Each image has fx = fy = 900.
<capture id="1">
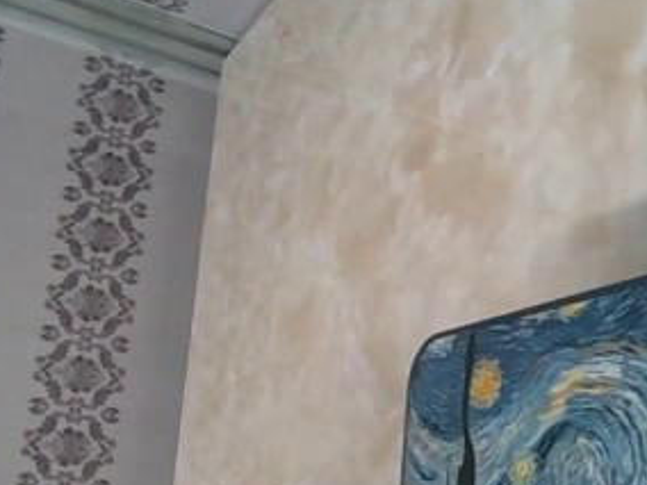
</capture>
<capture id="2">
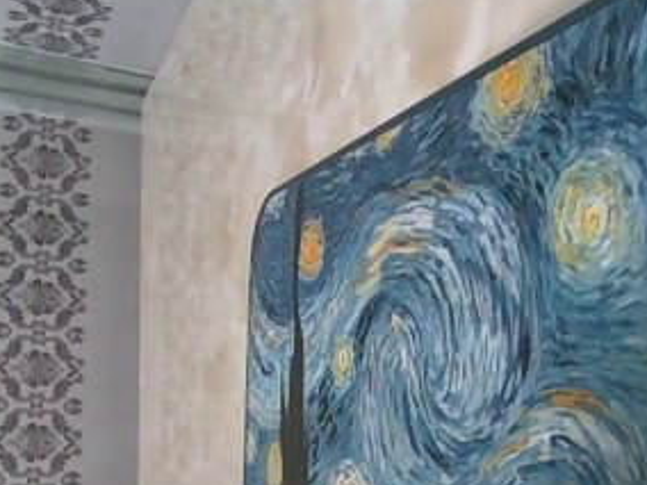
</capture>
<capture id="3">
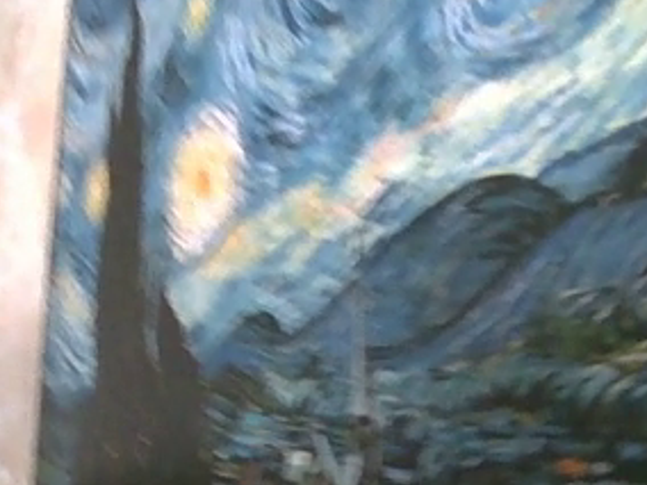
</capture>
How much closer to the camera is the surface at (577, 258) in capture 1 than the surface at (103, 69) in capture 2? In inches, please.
20.0
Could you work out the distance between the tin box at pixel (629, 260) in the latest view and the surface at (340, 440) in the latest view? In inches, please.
1.6
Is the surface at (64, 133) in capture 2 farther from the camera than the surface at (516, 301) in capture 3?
yep
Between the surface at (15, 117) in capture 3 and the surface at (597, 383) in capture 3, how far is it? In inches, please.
17.6
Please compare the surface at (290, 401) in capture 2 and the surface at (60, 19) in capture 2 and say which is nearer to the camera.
surface at (290, 401) in capture 2
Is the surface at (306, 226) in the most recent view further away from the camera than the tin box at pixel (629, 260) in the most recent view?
yep
